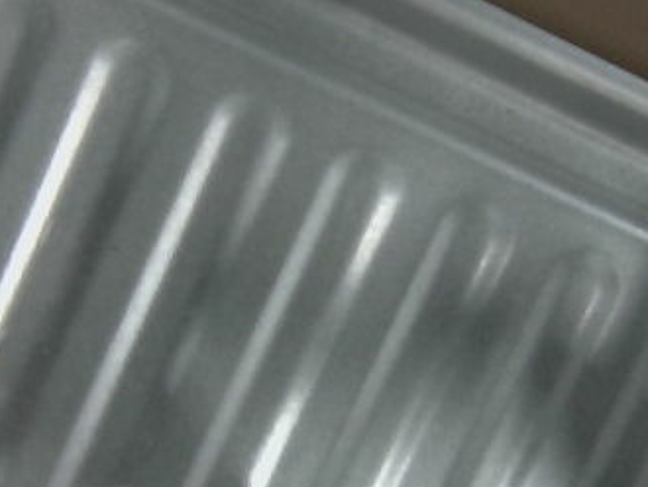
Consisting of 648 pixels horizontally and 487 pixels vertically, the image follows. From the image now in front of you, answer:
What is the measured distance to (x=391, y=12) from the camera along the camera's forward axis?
146mm

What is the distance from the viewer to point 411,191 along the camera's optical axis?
15.0cm

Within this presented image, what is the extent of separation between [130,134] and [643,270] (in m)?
0.088

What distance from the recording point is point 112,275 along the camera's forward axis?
15.3 centimetres

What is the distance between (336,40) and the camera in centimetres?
14.8

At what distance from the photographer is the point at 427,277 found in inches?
5.97

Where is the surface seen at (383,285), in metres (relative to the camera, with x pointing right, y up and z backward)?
(0.010, -0.007, -0.152)

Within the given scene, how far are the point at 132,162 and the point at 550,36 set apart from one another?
7.1 cm

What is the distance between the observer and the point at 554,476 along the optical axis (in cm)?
15.4

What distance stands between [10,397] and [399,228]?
70mm

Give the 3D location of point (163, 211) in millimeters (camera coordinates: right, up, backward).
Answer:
(-26, 5, -152)

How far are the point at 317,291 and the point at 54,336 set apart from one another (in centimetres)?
4.4

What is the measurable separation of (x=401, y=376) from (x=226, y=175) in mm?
44

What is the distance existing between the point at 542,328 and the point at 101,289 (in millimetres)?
74

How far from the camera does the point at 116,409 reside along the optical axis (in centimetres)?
15.5

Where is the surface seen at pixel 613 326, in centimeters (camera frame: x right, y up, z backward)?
(4.9, -1.4, -15.2)

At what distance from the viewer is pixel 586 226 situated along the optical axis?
0.150 metres

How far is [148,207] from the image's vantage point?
0.152 metres
